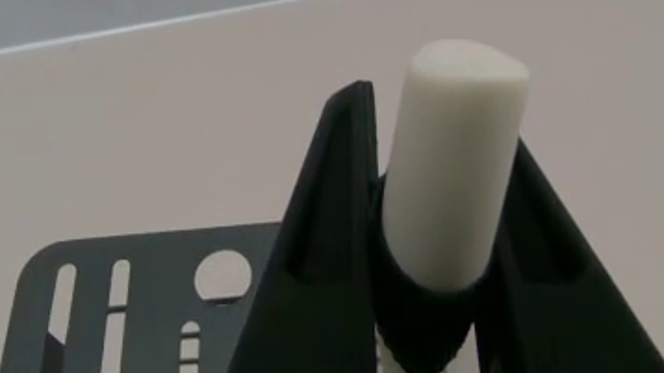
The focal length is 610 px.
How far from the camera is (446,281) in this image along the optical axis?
7.8cm

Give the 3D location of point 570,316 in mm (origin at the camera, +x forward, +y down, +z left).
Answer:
(71, 16, -28)

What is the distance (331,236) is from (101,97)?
48.9 centimetres

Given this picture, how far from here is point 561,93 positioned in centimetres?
49.4

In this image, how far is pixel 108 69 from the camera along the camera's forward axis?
0.544m

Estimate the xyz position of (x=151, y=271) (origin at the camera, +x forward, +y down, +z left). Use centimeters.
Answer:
(17.4, 2.4, 5.1)

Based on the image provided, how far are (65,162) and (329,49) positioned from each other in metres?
0.240

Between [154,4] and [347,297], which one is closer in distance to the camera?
[347,297]

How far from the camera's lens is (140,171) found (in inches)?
18.54

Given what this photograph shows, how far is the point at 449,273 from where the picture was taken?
0.077 metres

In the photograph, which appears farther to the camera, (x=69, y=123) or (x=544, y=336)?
(x=69, y=123)

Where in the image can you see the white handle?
(459, 162)

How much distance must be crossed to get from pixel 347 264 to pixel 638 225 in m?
0.396

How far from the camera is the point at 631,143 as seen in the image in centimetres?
45.7

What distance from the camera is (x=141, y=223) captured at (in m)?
0.442

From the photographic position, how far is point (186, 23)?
579 mm

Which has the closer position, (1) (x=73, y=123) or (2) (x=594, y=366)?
(2) (x=594, y=366)

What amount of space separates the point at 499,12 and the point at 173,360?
0.501m
